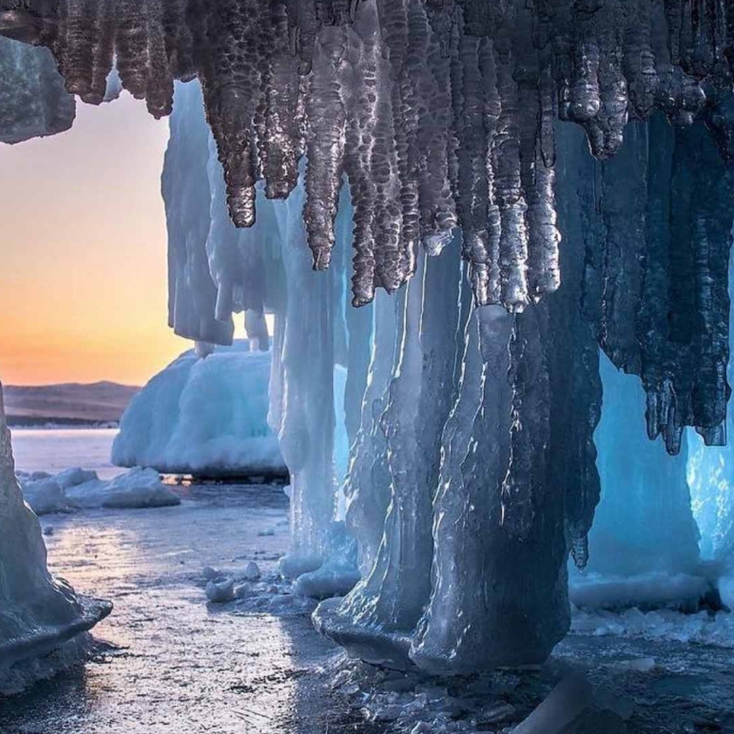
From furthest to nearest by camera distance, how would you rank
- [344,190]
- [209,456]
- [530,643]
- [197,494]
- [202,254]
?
[209,456] → [197,494] → [202,254] → [344,190] → [530,643]

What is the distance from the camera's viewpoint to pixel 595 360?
6205mm

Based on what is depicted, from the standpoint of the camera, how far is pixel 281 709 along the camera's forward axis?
5.30 meters

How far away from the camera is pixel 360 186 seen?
4760 millimetres

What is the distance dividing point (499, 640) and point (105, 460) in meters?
37.3

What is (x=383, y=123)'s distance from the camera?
4.69 m

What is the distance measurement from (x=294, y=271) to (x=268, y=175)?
245 inches

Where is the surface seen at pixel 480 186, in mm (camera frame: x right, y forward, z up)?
(492, 4579, 779)

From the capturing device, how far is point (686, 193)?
6.26 metres

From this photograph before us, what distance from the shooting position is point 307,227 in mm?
4633

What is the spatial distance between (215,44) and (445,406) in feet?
9.81

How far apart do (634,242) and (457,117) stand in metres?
1.99

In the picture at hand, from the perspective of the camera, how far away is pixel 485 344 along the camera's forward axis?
5.92 m

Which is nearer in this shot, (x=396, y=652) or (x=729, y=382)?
(x=396, y=652)

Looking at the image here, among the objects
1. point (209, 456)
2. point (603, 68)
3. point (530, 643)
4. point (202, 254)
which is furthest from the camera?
point (209, 456)

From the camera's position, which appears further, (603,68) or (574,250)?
(574,250)

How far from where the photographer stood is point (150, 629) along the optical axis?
7.51 meters

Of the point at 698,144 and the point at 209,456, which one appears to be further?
the point at 209,456

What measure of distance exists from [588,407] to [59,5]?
3579 millimetres

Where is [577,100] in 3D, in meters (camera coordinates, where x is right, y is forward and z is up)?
(0.87, 4.39, 1.10)

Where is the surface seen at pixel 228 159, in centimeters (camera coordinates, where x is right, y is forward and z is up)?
(-58, 441, 87)

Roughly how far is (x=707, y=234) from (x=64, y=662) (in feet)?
15.3

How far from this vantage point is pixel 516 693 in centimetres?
546
